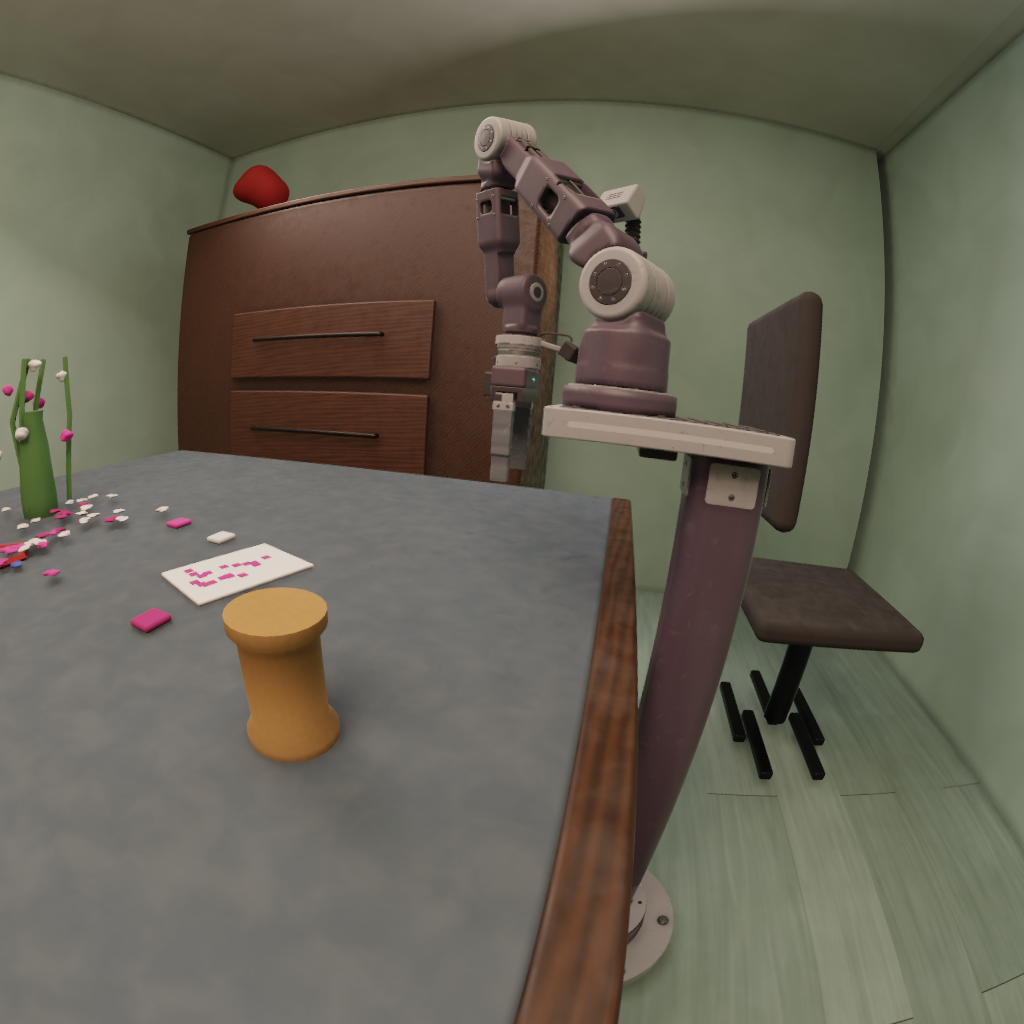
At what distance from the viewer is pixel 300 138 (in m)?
2.335

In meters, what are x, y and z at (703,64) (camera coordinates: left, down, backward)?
(-0.886, -2.071, -1.441)

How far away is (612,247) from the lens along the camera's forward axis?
1.481ft

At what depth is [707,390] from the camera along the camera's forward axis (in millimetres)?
2231

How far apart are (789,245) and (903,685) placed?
2.183 metres

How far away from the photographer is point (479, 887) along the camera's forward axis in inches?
9.09

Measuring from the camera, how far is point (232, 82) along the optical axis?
1.547m

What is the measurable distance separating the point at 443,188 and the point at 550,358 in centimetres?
90.5

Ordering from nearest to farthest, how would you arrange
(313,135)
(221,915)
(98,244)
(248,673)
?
1. (221,915)
2. (248,673)
3. (98,244)
4. (313,135)

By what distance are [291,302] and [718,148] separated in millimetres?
2279

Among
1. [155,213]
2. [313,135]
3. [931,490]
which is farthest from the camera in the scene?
[313,135]

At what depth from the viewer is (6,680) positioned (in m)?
0.281

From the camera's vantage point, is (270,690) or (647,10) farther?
(647,10)

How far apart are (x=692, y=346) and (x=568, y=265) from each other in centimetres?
74.5

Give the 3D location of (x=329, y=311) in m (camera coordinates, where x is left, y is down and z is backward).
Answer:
(0.753, -0.827, -1.793)

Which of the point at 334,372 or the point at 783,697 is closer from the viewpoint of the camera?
the point at 783,697

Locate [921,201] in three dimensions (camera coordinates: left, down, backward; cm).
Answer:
(-202.1, -153.3, -143.0)

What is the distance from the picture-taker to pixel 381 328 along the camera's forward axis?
176.2 centimetres

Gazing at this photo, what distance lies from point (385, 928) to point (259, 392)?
86.69 inches

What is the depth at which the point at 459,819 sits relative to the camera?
0.285m

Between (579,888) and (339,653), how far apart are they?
339mm

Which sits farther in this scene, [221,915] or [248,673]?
[248,673]

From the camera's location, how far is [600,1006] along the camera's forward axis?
15.2 centimetres
